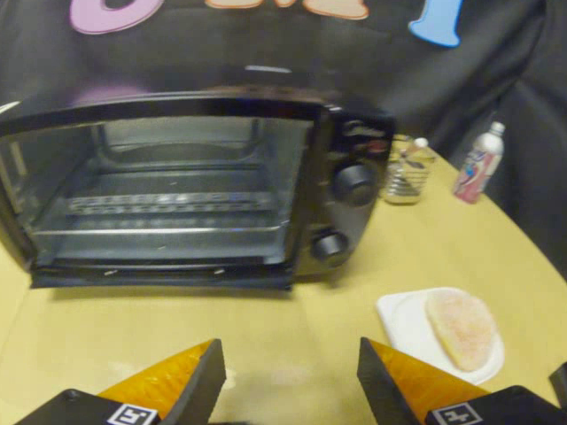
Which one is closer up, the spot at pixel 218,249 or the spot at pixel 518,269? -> The spot at pixel 218,249.
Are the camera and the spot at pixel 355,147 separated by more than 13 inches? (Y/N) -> N.
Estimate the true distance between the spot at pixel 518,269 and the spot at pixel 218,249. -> 17.6 inches.
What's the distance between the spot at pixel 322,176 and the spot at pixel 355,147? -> 1.4 inches.
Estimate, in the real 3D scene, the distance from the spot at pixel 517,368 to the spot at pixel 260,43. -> 31.2 inches.
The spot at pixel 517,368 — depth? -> 8.2 inches.
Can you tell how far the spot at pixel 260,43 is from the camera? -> 21.2 inches.
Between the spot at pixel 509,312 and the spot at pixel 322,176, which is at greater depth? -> The spot at pixel 509,312.
